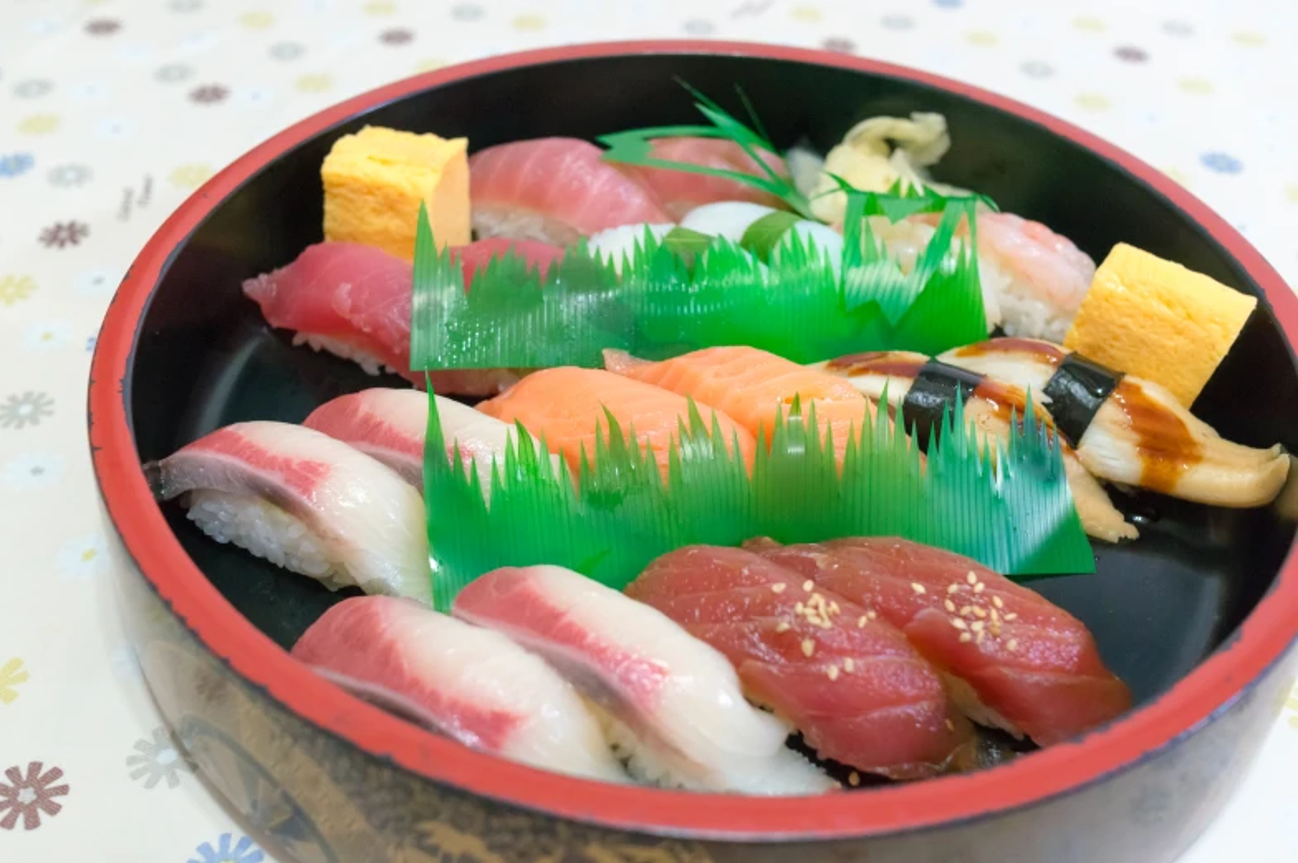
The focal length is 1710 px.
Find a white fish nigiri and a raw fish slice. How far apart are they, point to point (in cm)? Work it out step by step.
White fish nigiri: at (643, 683), depth ≈ 29.1 cm
Raw fish slice: at (974, 631), depth ≈ 31.1 cm
Difference across the image ≈ 6.1 cm
Depth difference = 31.1 − 29.1 = 2.0 cm
Straight-line distance = √(difference across the image² + depth difference²) = √(6.1² + 2.0²) = 6.4 cm
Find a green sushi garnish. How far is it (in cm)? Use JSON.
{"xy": [752, 502], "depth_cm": 33.7}
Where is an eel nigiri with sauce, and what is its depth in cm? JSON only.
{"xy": [1131, 424], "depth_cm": 36.0}
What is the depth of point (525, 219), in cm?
43.2
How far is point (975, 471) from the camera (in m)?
0.34
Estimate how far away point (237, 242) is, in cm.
39.8
